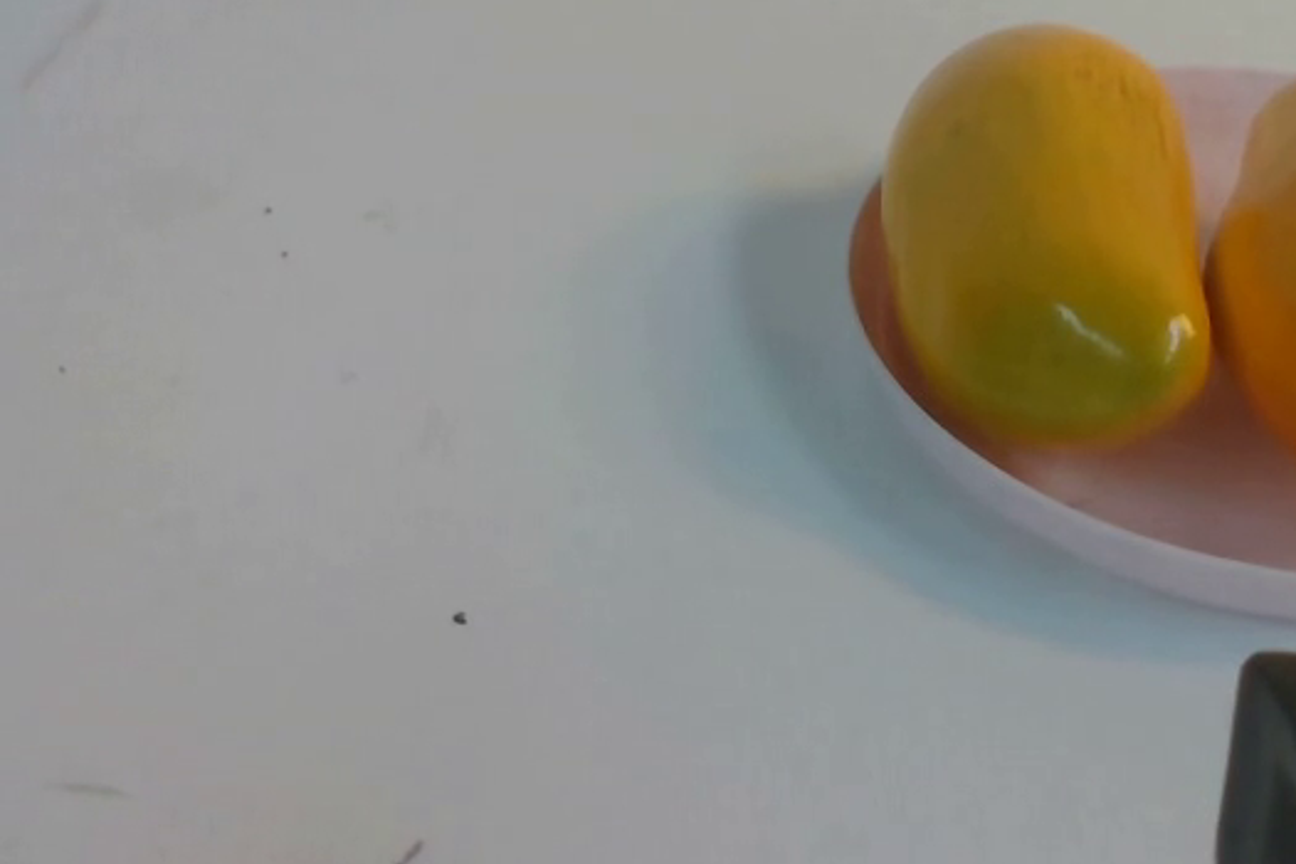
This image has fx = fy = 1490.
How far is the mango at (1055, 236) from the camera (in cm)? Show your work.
Actual size ≈ 6.1 cm
Edge pixels: (889, 257), (1193, 219)
Size in pixels = √((1193 − 889)² + (257 − 219)²) = 306 px
Depth = focal length × actual size ÷ size in pixels = 1490 × 6.1 ÷ 306 = 29.7 cm
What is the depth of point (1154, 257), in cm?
27.5
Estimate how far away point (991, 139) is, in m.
0.30
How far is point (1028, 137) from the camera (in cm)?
29.4
